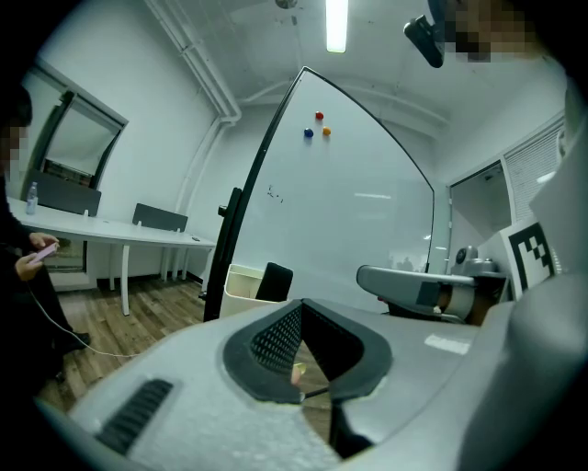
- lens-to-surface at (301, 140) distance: 34 centimeters
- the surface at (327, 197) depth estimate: 38 centimeters
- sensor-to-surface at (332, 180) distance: 38 centimeters
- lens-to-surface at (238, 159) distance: 196 centimeters
